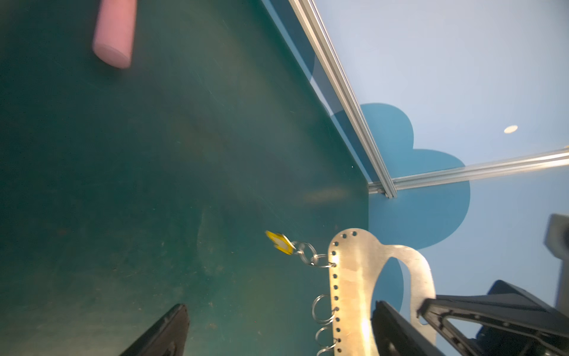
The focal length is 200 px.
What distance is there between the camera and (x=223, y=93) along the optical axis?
0.282 metres

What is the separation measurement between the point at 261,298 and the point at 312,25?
18.36 inches

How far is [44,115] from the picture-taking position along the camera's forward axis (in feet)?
0.488

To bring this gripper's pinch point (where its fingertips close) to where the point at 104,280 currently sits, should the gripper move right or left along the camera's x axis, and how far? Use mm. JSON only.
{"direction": "left", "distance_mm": 146}

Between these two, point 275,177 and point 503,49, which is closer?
point 275,177

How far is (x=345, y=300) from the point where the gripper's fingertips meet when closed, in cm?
10.4

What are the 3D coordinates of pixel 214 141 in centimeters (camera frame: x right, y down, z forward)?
(-8.8, -6.2, 26.1)

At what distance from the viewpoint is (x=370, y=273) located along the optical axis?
0.170 meters

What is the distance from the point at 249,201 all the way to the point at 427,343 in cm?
25.2

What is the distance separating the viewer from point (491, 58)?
409mm

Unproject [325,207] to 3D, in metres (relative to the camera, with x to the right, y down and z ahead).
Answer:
(0.111, 0.035, 0.492)

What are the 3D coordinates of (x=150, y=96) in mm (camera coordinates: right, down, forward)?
(-136, -94, 208)

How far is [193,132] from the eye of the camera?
24.0cm

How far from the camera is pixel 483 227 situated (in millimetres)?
590

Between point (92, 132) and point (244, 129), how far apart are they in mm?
179

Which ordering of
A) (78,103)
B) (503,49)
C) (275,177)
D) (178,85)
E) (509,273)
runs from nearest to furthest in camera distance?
(78,103) → (178,85) → (275,177) → (503,49) → (509,273)

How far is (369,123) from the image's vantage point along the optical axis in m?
0.590

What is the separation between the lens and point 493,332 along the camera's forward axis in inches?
5.68

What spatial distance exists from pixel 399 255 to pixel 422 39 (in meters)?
0.460

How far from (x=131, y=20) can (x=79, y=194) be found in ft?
0.491

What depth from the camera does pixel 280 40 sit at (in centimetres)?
41.6

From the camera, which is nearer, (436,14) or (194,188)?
(194,188)

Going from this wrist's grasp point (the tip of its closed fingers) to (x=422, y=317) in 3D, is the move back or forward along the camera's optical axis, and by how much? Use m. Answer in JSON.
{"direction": "forward", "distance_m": 0.062}

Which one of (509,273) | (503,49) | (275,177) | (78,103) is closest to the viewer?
(78,103)

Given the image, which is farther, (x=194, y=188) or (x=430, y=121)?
(x=430, y=121)

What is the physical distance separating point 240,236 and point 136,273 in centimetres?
12.3

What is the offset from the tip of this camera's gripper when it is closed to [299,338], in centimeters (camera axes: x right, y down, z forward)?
(3.4, 19.1, 26.1)
